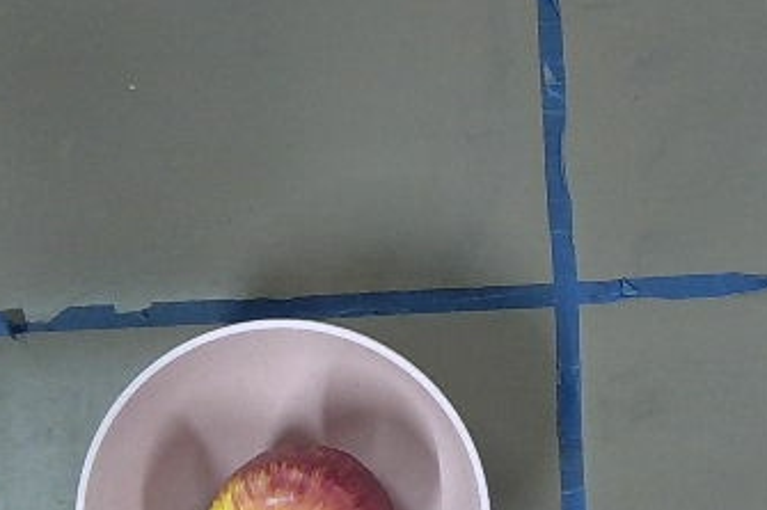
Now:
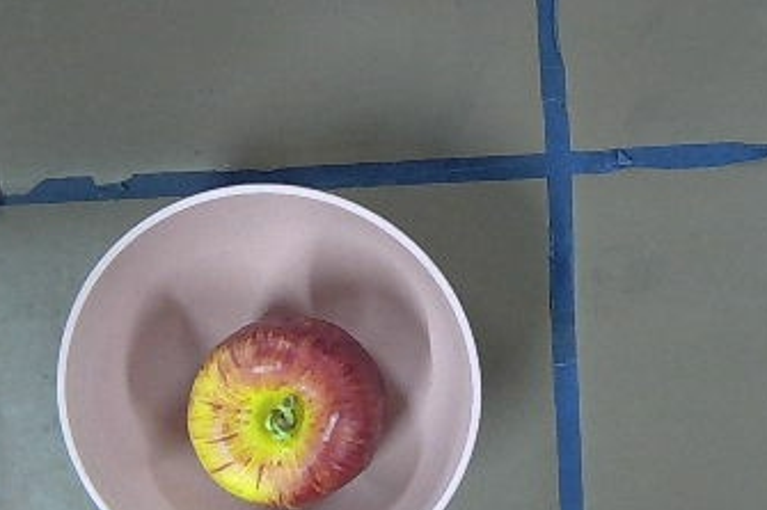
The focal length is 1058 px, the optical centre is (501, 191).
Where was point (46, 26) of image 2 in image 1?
[75, 160]
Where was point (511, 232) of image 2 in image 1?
[520, 360]
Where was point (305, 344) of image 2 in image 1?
[318, 474]
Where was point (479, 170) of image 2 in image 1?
[489, 299]
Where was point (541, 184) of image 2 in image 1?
[549, 313]
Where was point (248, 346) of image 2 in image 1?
[262, 477]
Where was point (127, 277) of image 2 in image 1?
[145, 408]
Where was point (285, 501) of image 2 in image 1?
out of view
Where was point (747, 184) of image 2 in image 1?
[749, 313]
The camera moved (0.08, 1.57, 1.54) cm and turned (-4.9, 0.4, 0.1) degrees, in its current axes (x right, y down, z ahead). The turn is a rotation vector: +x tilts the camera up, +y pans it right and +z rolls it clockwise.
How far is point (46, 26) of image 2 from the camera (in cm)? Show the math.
Match in image 1: (75, 160)
Lens distortion: small
Without the rotation = (75, 160) rotated by (4.9, -0.4, -0.1) degrees = (64, 70)
Disparity in y = 70 - 26 = 44 px
Pixels from centre = 70 - 191 = -121 px
Depth = (focal length * move down - pixels from centre * move ahead) / disparity = (1058 * 1.57 - (-121) * 1.54) / 44 = (1661.06 - (-186.34)) / 44 = 1847.4 / 44 = 42.0 cm
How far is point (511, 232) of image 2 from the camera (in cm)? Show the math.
Match in image 1: (520, 360)
Lens distortion: small
Without the rotation = (520, 360) rotated by (4.9, -0.4, -0.1) degrees = (513, 268)
Disparity in y = 268 - 232 = 36 px
Pixels from centre = 268 - 191 = 77 px
Depth = (focal length * move down - pixels from centre * move ahead) / disparity = (1058 * 1.57 - 77 * 1.54) / 36 = (1661.06 - 118.58) / 36 = 1542.48 / 36 = 42.8 cm
